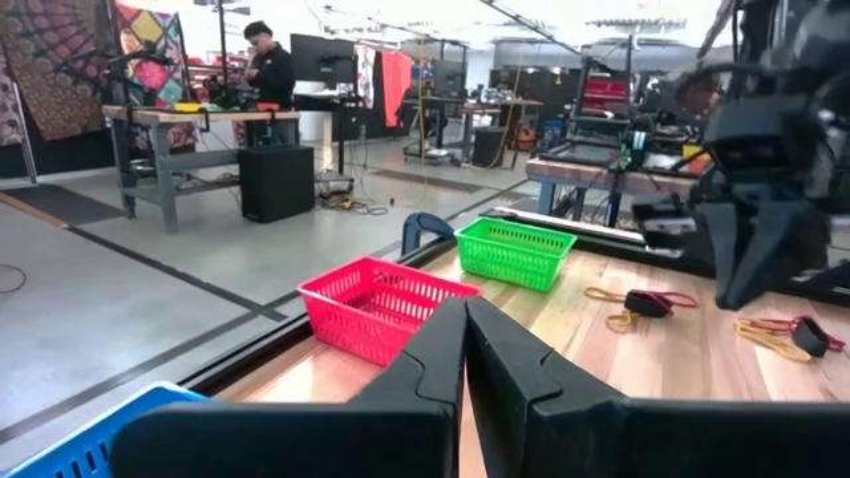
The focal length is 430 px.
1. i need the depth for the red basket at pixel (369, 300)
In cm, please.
48.8
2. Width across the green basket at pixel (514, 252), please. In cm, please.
14.1
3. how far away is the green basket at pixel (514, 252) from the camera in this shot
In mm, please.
567
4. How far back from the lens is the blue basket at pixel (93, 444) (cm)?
23.5
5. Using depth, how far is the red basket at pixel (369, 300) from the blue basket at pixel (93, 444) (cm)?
28.4
